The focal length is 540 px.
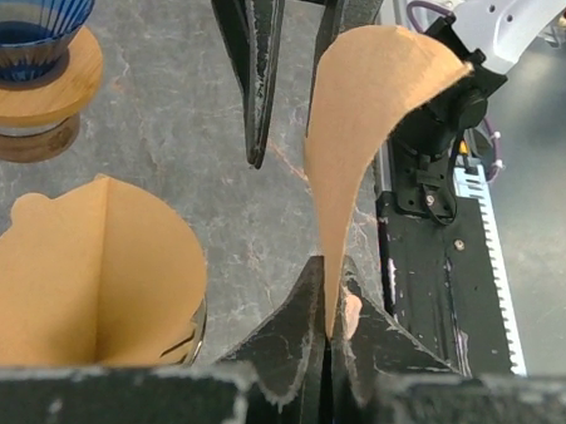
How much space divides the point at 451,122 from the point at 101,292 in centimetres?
36.1

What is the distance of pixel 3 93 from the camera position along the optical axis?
0.34 meters

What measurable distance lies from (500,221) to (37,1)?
0.47 m

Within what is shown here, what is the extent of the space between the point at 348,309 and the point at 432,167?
498 millimetres

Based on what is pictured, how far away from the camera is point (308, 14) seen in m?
0.68

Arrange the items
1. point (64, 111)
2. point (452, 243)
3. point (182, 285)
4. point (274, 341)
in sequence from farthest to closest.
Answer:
point (452, 243)
point (64, 111)
point (182, 285)
point (274, 341)

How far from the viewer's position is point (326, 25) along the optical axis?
187 millimetres

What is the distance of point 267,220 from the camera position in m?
0.51

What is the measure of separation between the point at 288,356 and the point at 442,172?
1.718ft

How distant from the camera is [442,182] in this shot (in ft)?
1.86

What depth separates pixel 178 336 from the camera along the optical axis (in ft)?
0.85

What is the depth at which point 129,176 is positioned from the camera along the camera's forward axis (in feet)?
1.64

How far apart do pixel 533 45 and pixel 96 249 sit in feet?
2.33

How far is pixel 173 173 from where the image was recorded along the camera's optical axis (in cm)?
51.2

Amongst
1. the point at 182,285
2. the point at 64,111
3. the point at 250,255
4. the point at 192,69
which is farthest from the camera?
the point at 192,69

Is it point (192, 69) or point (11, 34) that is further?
point (192, 69)

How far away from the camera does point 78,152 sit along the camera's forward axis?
1.646ft

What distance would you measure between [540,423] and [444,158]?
58.1 cm

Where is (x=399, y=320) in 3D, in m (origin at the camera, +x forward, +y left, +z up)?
(0.481, -0.105, -0.097)

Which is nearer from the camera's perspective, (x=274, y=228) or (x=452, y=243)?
(x=274, y=228)

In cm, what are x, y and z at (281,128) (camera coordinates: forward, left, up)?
(57.0, 0.0, 8.7)

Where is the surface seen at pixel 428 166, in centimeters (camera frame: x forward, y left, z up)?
(57.1, -15.7, 4.9)

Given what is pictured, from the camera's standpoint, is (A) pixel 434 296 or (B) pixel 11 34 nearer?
(B) pixel 11 34
